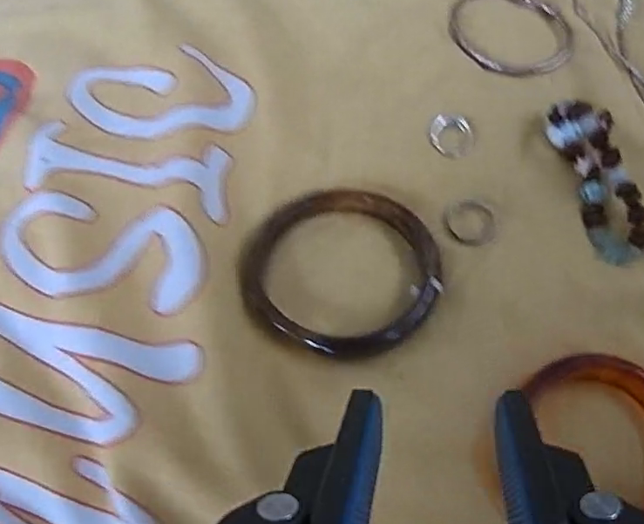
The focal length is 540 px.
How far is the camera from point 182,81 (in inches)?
9.99

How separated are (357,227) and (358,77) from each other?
0.088 m

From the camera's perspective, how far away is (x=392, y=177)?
0.231 m

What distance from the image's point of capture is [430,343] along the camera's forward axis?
7.67 inches

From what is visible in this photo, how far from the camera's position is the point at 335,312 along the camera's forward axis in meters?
0.203

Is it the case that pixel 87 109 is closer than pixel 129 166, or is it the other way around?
pixel 129 166

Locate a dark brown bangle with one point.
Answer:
(342,279)

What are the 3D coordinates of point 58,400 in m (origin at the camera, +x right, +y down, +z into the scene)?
(-0.103, 0.051, 0.183)

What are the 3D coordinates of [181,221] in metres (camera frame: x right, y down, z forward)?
(-0.057, -0.016, 0.212)

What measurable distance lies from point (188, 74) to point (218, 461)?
0.184 metres

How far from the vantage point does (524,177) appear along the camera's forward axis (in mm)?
227

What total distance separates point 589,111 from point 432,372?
0.442ft

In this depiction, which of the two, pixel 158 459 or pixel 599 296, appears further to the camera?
pixel 599 296

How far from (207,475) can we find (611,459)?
142 mm

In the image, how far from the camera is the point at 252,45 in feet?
0.879

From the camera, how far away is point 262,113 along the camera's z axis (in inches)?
9.79

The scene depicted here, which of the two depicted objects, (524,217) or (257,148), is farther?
(257,148)

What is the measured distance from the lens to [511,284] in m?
0.204
